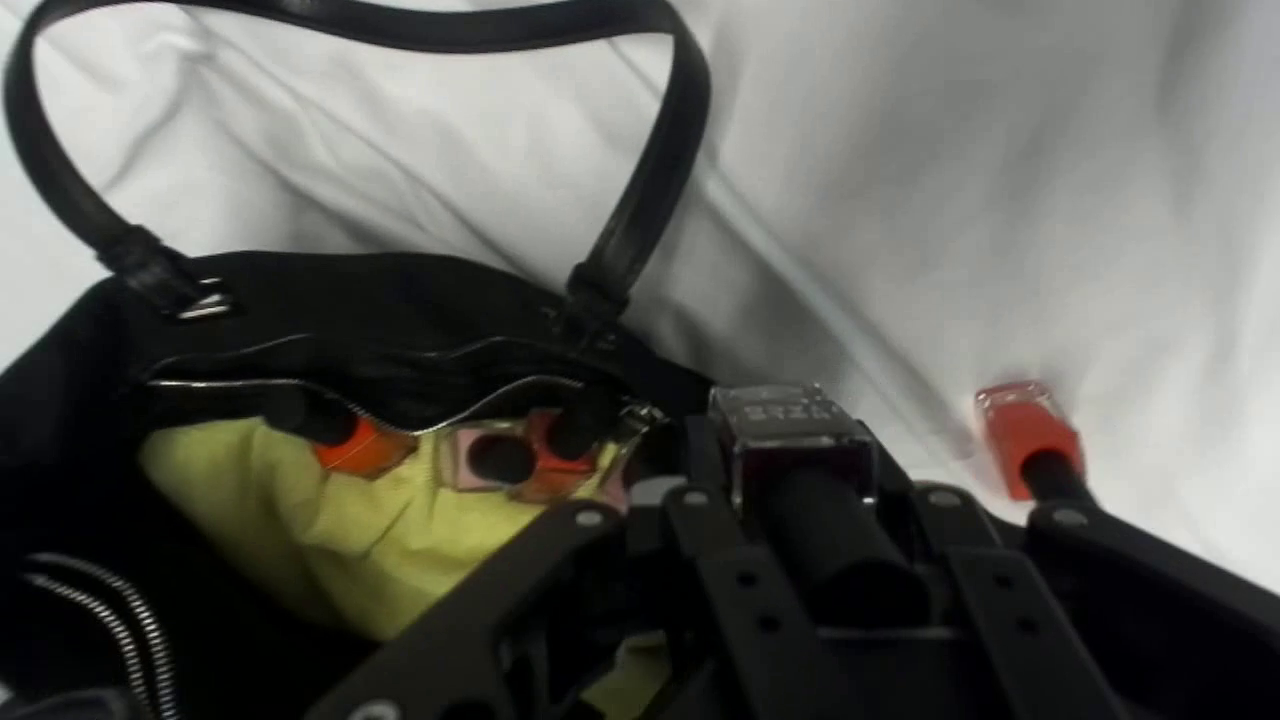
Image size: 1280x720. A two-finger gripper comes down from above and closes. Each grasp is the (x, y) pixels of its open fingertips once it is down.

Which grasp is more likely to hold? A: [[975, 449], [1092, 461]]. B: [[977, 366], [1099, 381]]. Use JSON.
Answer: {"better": "A", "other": "misses"}

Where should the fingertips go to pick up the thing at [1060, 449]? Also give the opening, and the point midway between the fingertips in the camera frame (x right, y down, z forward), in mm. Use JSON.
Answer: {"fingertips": [[1010, 373], [1051, 509]], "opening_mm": 62, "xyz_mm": [146, 30, 276]}

